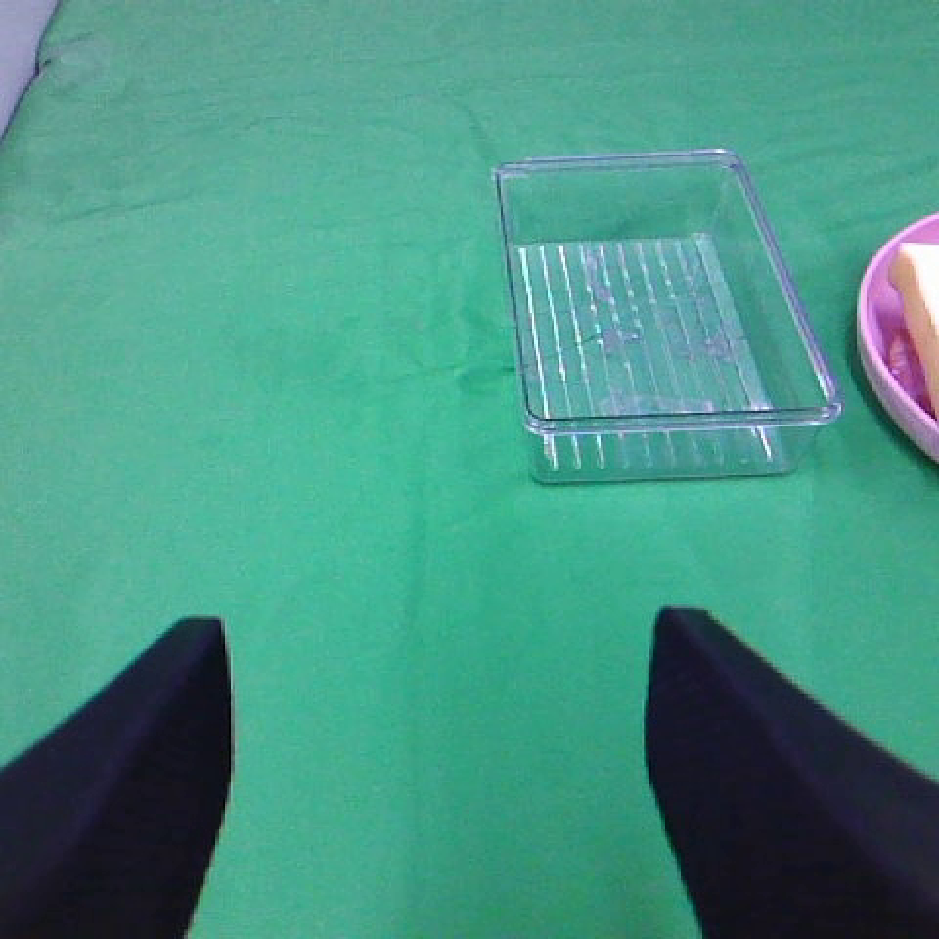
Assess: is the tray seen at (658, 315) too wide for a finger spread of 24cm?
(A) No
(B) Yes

(A) No

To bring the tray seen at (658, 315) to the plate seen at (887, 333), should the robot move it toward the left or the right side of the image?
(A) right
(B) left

(A) right

